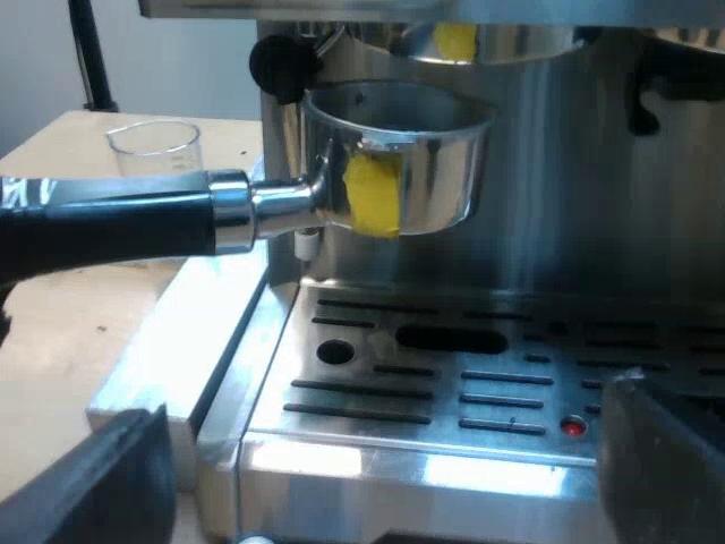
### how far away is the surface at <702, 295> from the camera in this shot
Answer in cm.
Roughly 36.4cm.

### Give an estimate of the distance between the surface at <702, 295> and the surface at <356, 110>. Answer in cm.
Roughly 22.4cm.

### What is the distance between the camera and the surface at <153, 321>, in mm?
Roughly 373mm.

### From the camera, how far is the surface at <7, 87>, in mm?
Roughly 1193mm.

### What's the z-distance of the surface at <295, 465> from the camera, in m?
Roughly 0.288m.

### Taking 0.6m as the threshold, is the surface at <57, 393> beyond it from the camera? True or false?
False.

